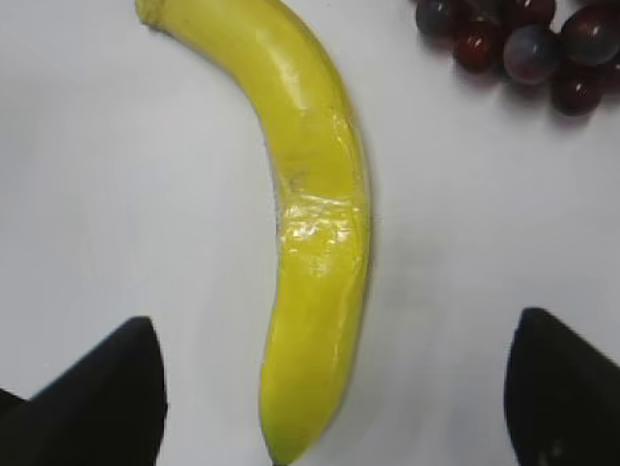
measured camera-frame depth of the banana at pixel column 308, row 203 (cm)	22.1
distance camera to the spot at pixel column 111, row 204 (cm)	26.0
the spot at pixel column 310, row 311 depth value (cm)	22.2
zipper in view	nope
